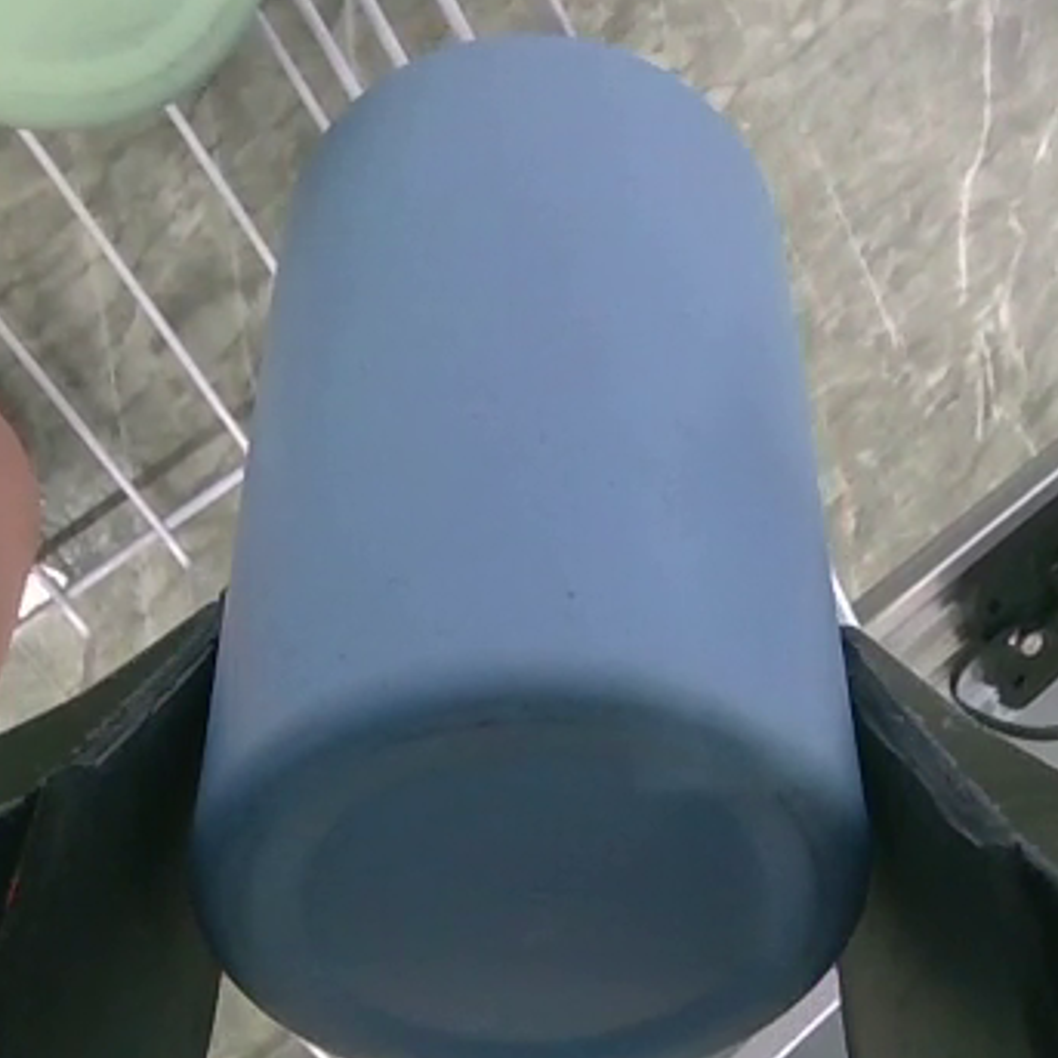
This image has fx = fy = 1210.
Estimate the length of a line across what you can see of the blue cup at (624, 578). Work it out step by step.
True size ≈ 5.6 cm
Edges: (241, 522), (833, 610)
Size in pixels = sqrt((833 - 241)^2 + (610 - 522)^2) = 599 px
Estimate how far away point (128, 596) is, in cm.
32.7
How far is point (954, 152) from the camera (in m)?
0.43
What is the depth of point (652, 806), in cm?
9.7
